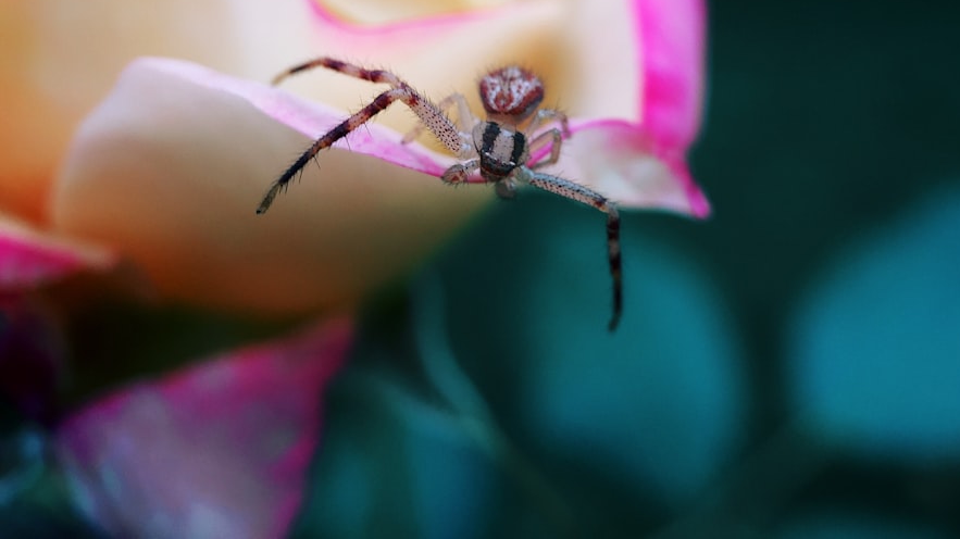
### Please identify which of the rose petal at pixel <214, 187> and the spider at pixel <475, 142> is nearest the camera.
the rose petal

